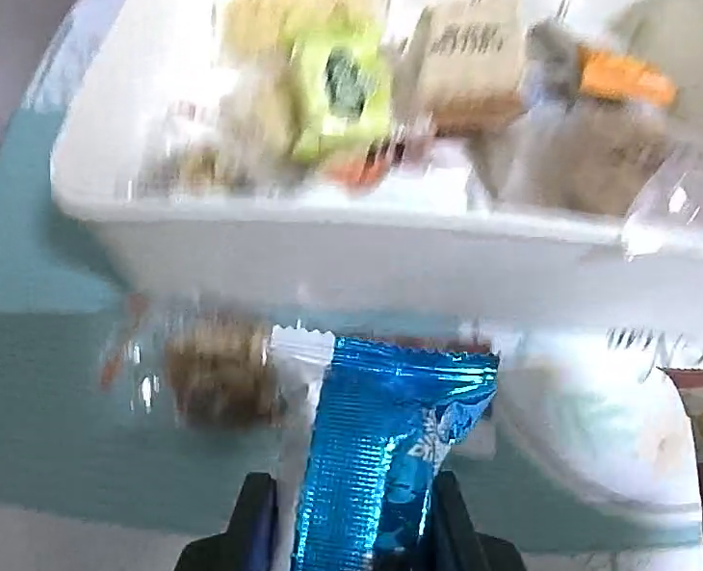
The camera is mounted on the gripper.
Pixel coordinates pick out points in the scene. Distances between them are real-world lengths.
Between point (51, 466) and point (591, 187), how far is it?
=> The distance is about 246 millimetres.
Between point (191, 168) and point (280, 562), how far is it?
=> The distance is about 193 millimetres.
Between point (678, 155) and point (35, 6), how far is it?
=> The distance is about 1382 millimetres.
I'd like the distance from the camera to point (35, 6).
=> Roughly 1111 millimetres from the viewpoint.
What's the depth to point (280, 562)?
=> I'd estimate 99 millimetres.
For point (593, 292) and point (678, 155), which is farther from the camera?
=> Point (593, 292) sits farther back.
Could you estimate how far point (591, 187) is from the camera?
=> Approximately 218 millimetres.
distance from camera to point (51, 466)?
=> That's 216 millimetres.
